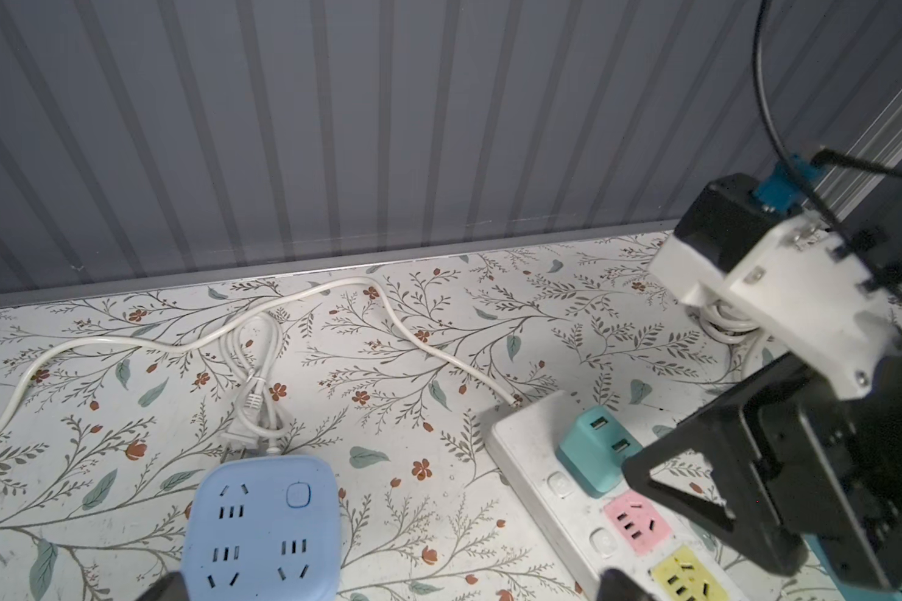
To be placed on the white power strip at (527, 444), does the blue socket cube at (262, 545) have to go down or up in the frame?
Up
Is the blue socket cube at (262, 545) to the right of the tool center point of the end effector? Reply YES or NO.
NO
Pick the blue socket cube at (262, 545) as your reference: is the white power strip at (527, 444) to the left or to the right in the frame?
Right
